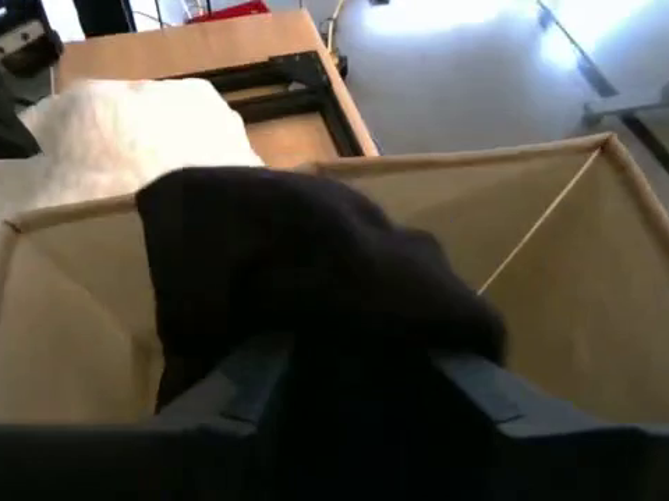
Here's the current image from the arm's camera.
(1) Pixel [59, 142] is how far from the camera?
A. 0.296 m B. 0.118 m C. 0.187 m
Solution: A
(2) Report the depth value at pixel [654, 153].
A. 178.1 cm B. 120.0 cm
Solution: A
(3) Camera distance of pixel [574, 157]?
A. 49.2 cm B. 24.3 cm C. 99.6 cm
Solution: B
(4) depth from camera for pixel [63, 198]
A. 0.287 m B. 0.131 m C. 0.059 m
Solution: A
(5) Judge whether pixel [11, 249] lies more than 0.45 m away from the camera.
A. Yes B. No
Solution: B
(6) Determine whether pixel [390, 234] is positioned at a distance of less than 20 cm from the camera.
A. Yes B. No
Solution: A
